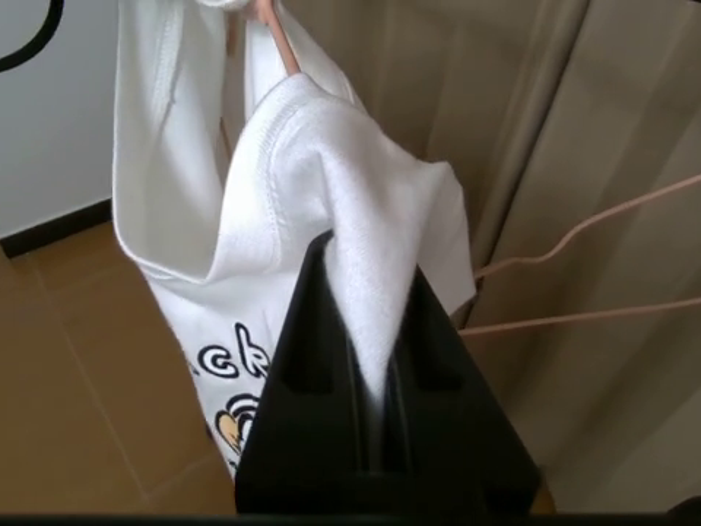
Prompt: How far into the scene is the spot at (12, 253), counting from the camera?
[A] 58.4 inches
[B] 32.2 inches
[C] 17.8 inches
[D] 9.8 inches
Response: A

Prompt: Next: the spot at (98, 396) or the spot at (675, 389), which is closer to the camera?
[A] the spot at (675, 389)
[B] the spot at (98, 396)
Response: A

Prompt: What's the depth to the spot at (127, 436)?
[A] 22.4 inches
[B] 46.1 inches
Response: B

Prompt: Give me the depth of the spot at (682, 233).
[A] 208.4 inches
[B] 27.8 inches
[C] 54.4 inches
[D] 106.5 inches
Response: B

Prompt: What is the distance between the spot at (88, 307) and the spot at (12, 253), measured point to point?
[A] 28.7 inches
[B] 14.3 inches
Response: B

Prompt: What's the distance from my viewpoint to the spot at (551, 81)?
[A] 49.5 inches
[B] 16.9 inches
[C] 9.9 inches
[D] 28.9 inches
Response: D

